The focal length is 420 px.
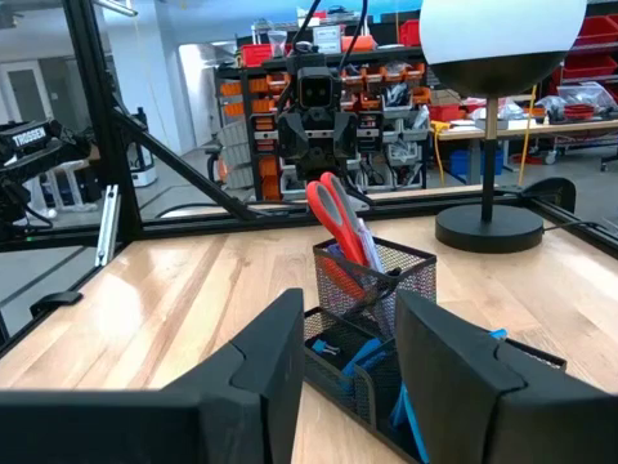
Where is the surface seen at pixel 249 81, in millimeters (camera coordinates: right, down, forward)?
(-365, -914, 2528)

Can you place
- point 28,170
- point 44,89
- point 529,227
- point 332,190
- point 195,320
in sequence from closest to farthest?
point 332,190 → point 195,320 → point 529,227 → point 28,170 → point 44,89

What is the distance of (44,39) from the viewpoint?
14.733ft

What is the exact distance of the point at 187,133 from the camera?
528.3 centimetres

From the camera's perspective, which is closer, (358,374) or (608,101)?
(358,374)

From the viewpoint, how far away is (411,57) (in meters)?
2.191

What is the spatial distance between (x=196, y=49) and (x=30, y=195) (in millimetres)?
4837

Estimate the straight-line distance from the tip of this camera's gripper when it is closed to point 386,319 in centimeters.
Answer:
23.0

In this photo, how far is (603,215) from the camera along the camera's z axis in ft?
10.051

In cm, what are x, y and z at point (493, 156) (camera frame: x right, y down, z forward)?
(27.1, -11.0, 60.8)

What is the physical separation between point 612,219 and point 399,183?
176.4 centimetres

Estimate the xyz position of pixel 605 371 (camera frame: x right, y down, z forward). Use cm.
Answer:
(24.6, 11.6, 34.1)

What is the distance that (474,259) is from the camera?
0.566 m

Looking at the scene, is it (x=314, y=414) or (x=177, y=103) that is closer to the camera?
(x=314, y=414)

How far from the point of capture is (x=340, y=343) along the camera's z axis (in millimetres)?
387

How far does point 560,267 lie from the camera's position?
521 millimetres

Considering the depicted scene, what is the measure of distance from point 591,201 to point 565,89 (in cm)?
132.2

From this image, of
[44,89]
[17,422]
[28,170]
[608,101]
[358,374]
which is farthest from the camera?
[44,89]

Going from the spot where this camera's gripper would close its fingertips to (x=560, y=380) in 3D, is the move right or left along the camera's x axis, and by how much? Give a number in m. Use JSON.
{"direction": "right", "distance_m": 0.027}

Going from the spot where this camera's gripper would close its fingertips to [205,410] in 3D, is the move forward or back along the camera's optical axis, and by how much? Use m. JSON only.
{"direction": "back", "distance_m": 0.075}

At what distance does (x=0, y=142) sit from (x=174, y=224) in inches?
12.62

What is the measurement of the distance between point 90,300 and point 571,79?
5410 mm

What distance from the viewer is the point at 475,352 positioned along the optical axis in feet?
0.226

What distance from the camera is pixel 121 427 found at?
1.35 inches

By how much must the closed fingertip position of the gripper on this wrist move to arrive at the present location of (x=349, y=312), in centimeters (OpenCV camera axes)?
(2.6, 5.2, 25.7)

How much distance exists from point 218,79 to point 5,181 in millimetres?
2208

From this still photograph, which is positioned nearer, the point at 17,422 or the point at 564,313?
the point at 17,422
